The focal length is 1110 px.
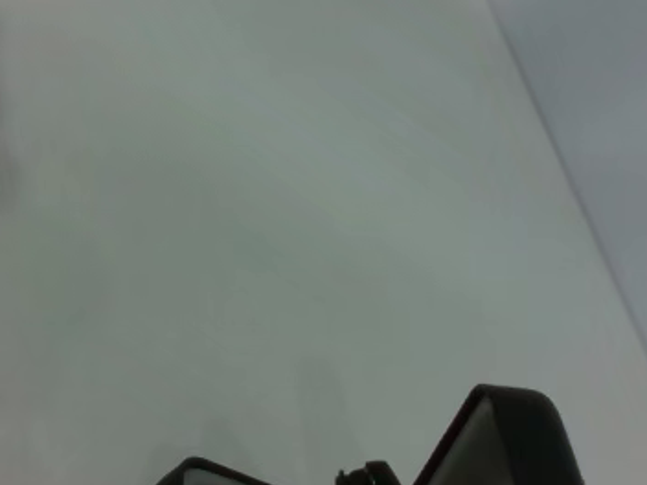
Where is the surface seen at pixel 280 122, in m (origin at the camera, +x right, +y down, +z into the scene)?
(-0.016, -0.045, 0.421)

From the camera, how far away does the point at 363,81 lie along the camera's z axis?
49.8 centimetres

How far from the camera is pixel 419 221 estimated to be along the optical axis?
17.95 inches

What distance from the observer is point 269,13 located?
1.543 feet

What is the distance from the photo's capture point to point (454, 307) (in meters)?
0.433

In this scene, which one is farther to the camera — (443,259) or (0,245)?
(443,259)

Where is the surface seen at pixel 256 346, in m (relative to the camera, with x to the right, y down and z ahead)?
(-0.020, 0.031, 0.327)

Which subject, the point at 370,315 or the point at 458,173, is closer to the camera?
the point at 370,315

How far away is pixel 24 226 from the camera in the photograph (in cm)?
28.8

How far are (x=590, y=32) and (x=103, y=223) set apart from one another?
38.5 centimetres

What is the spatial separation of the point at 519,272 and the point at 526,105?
0.169 metres

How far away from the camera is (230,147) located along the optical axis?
1.260ft

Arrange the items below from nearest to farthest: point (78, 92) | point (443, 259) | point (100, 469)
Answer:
1. point (100, 469)
2. point (78, 92)
3. point (443, 259)

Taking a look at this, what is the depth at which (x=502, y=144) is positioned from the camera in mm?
577

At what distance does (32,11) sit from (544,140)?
1.140 ft

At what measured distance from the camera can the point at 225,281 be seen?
0.335 meters

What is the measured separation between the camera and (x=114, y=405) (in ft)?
0.895

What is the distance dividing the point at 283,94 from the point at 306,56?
0.139 ft

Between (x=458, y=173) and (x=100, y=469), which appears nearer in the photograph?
(x=100, y=469)

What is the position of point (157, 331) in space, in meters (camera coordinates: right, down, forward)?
(-0.045, 0.024, 0.300)

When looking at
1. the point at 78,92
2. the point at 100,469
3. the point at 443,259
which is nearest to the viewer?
the point at 100,469

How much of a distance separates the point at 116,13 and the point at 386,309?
14.0 cm

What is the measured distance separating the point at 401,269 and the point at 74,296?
164mm
